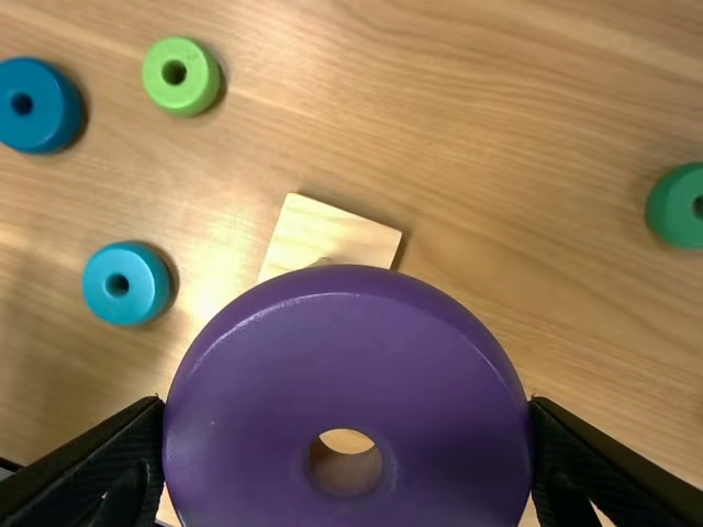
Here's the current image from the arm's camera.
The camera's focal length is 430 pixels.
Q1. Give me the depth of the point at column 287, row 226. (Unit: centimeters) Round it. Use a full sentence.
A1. In camera coordinates, the point at column 287, row 226 has a depth of 30 cm.

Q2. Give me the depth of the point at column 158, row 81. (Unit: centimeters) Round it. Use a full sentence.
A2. In camera coordinates, the point at column 158, row 81 has a depth of 29 cm.

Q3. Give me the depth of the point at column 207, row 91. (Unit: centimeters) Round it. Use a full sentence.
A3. In camera coordinates, the point at column 207, row 91 has a depth of 29 cm.

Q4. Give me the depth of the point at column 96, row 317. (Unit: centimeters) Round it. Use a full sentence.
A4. In camera coordinates, the point at column 96, row 317 has a depth of 33 cm.

